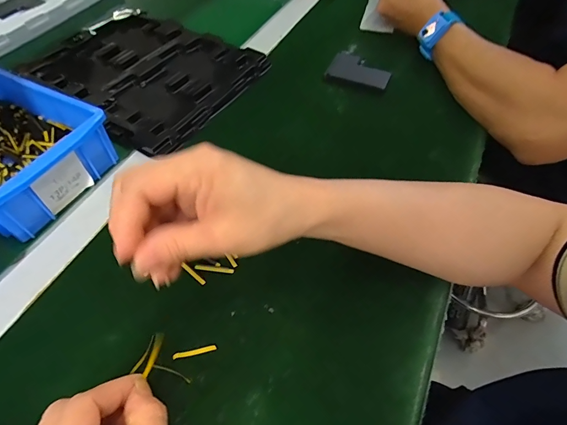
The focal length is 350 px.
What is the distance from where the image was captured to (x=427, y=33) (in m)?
0.461

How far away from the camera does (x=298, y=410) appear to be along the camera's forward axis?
24.0 centimetres

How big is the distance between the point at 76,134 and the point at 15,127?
0.133 m

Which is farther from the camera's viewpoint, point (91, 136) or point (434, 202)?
point (91, 136)

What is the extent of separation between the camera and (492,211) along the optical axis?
0.893 feet

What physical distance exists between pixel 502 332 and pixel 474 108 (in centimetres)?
74.9

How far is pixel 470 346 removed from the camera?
0.955m

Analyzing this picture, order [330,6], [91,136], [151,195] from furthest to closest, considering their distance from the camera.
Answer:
[330,6] > [91,136] > [151,195]

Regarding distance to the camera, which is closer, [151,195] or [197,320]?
[151,195]

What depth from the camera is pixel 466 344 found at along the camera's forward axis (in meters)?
0.957

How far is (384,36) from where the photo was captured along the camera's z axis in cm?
54.5

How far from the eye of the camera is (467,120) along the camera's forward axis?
422 millimetres

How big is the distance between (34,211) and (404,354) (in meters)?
0.332

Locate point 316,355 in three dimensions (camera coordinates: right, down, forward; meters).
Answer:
(0.024, 0.107, 0.259)

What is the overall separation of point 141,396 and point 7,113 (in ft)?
1.218

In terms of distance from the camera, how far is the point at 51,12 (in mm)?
533

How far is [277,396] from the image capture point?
24.3cm

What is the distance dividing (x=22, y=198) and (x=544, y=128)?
493mm

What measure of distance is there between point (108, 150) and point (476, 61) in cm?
42.2

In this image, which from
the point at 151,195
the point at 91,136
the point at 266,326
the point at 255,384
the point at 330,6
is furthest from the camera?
the point at 330,6

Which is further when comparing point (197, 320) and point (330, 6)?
point (330, 6)

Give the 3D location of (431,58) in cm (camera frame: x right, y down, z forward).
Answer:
(20.3, -21.2, 47.6)

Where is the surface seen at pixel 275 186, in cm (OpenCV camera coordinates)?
(-0.5, -1.6, 21.2)
